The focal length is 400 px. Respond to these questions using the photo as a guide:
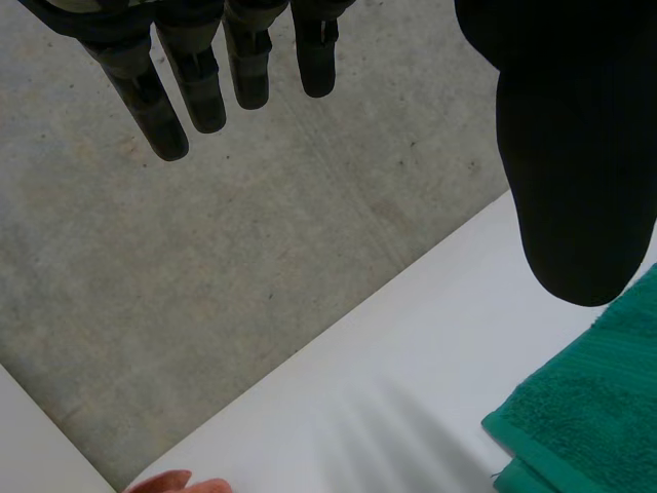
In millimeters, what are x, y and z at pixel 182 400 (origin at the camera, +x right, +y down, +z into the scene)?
(-231, 235, 628)

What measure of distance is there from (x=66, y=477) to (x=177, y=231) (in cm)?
36.6

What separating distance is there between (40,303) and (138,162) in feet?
0.815

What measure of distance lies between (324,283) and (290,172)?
191 mm

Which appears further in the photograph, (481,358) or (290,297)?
(290,297)

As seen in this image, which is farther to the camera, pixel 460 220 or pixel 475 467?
pixel 460 220

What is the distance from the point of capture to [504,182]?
73.3cm

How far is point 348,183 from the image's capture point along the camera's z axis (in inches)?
26.39

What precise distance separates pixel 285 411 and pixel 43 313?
391 mm

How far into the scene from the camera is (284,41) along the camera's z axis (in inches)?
25.17

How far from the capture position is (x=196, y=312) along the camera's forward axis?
62.7 cm

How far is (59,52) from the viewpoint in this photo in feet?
1.880

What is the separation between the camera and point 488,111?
2.359 ft

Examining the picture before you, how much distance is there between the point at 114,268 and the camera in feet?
1.967

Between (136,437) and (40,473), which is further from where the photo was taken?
(136,437)

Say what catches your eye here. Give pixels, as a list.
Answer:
- towel [590, 411]

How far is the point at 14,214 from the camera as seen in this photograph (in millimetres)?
570

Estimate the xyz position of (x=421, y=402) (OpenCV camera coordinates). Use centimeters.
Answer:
(7.7, 12.8, 33.8)
